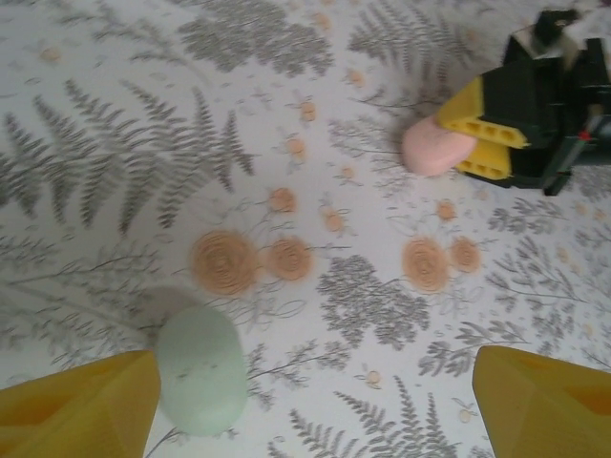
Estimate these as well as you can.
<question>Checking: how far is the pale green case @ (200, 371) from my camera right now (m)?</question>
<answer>0.172 m</answer>
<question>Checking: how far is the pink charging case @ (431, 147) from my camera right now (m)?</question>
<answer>0.278 m</answer>
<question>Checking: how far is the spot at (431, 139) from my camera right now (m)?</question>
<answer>0.280 m</answer>
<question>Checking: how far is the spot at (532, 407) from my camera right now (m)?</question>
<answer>0.071 m</answer>
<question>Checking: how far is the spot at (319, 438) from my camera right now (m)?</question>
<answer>0.208 m</answer>
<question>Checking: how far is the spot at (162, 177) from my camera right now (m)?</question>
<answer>0.221 m</answer>
